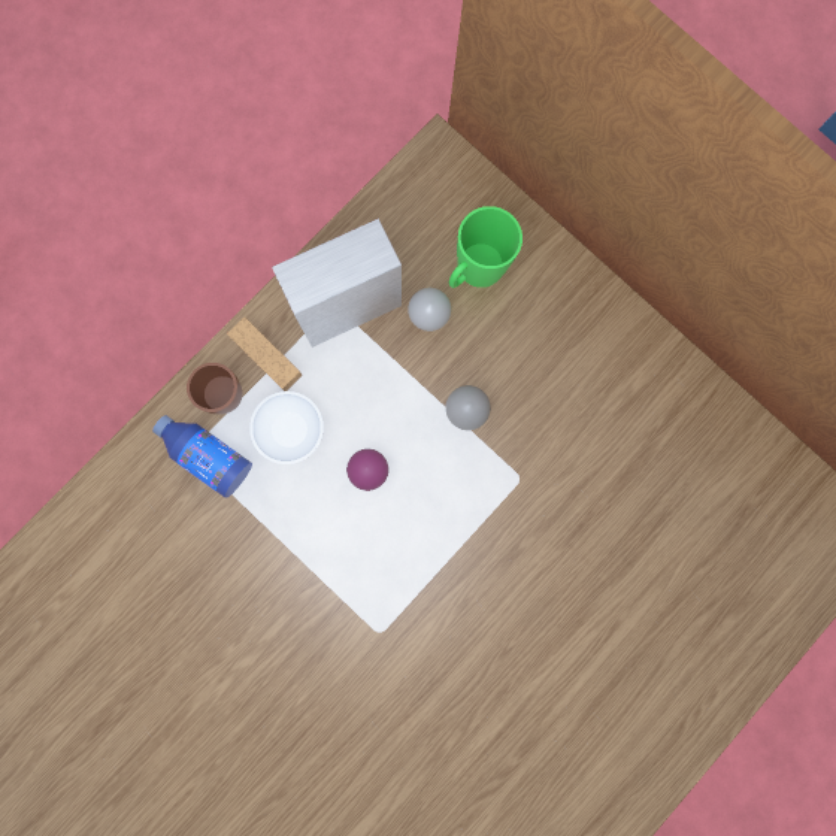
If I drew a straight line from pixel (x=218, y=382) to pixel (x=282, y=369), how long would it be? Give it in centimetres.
about 10.1 centimetres

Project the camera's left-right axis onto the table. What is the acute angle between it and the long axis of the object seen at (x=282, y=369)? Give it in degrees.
about 45 deg

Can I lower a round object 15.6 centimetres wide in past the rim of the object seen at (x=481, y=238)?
no

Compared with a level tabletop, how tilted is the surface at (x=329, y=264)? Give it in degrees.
about 0 deg

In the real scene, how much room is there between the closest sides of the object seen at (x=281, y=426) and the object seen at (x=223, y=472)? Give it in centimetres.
about 1.7 centimetres

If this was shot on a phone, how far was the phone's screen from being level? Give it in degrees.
about 7 deg

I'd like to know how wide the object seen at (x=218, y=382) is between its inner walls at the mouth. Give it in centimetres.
about 6.0 centimetres

